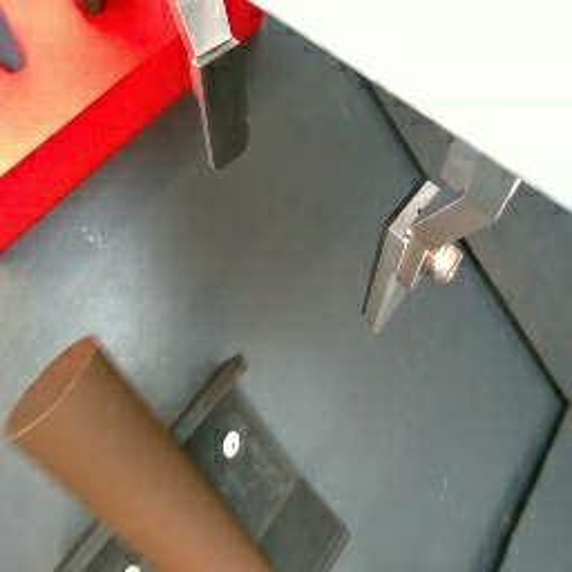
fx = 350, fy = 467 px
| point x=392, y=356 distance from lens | 10.7 inches. |
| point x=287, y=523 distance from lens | 8.5 inches. |
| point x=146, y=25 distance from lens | 8.0 inches. |
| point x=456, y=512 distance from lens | 10.4 inches. |
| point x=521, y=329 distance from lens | 12.0 inches. |
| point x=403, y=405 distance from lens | 10.5 inches. |
